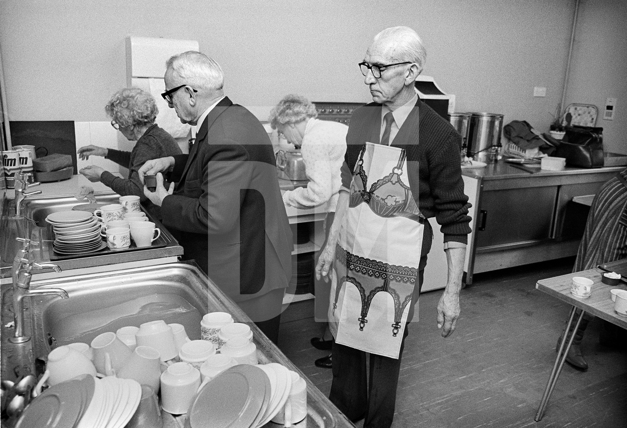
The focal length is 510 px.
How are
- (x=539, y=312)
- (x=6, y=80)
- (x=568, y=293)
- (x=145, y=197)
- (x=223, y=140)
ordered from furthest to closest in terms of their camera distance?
(x=539, y=312)
(x=6, y=80)
(x=145, y=197)
(x=568, y=293)
(x=223, y=140)

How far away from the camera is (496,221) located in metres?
3.73

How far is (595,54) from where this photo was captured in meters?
4.85

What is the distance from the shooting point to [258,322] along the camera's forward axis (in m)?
1.90

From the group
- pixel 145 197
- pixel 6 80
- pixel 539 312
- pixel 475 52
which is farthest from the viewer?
pixel 475 52

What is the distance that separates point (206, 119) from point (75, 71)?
1656 mm

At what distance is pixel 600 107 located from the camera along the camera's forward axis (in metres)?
4.91

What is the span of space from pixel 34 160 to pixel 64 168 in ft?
0.50

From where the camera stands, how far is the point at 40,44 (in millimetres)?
2826

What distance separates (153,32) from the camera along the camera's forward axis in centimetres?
310

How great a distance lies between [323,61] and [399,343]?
2.47 metres

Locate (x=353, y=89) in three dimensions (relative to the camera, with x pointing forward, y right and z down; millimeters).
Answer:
(3883, 305, -939)

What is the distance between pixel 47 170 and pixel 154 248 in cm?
138

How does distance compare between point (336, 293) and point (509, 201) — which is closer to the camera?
point (336, 293)

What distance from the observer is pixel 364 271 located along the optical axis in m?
1.80

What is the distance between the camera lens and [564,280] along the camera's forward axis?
209 centimetres

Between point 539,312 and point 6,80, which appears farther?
point 539,312

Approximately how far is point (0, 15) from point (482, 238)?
327 cm

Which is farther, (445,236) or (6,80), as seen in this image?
(6,80)

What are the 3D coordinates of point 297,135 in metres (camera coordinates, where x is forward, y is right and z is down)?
(2.69, -0.08, -0.41)

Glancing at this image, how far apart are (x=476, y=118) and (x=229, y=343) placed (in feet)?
11.9

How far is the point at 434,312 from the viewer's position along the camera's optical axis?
10.9ft

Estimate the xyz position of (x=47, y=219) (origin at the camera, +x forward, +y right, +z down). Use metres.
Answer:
(1.72, -0.89, 0.02)
